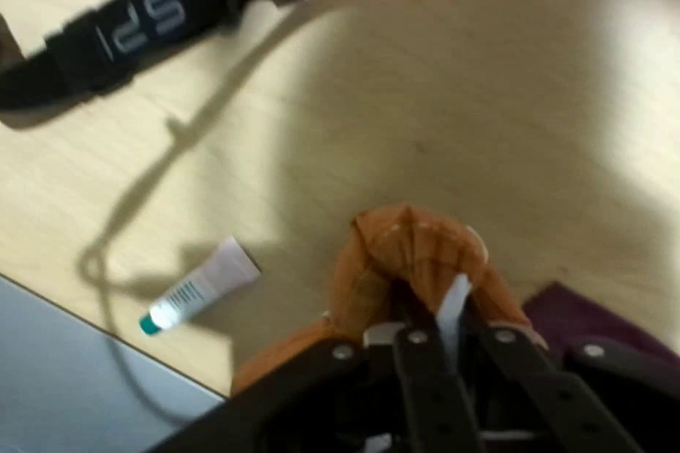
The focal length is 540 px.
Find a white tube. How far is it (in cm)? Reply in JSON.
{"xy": [206, 284], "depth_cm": 27.2}
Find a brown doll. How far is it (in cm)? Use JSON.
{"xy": [412, 246], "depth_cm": 15.8}
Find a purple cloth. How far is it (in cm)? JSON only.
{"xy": [597, 322], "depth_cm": 26.0}
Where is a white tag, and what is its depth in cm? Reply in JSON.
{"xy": [451, 299], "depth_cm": 14.7}
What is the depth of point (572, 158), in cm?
24.0
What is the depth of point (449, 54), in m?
0.233
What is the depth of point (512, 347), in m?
0.125
